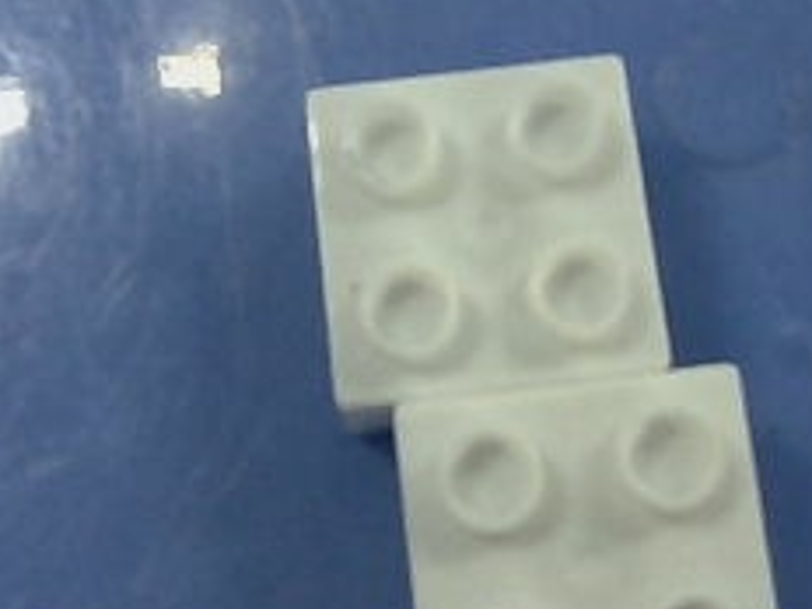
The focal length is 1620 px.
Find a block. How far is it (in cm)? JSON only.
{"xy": [593, 589], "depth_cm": 14.4}
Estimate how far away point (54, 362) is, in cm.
17.0
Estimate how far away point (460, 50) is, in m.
0.181
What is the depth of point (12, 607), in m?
0.163
